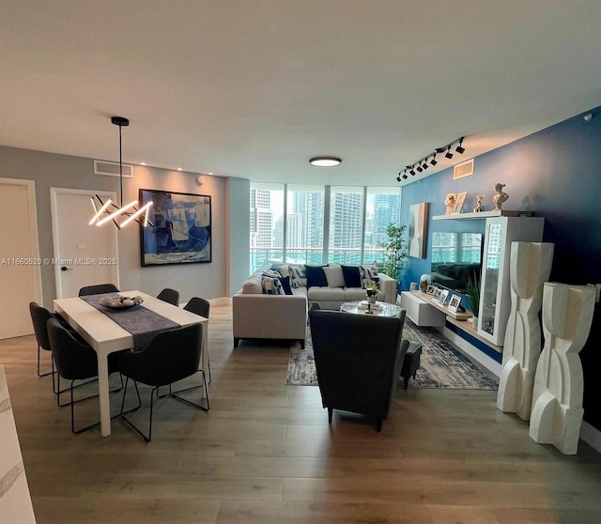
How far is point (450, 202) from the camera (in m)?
4.303
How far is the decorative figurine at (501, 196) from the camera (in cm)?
321.7
